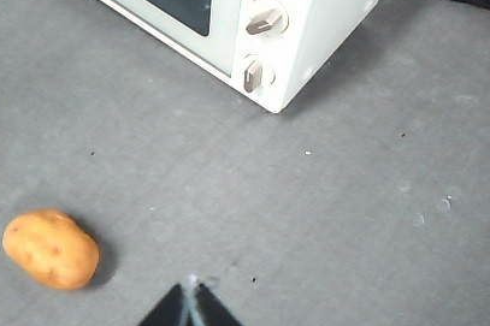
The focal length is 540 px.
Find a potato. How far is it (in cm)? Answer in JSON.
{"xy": [43, 241], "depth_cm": 48.0}
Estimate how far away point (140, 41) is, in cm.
64.9
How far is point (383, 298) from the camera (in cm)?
52.0
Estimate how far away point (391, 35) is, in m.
0.665
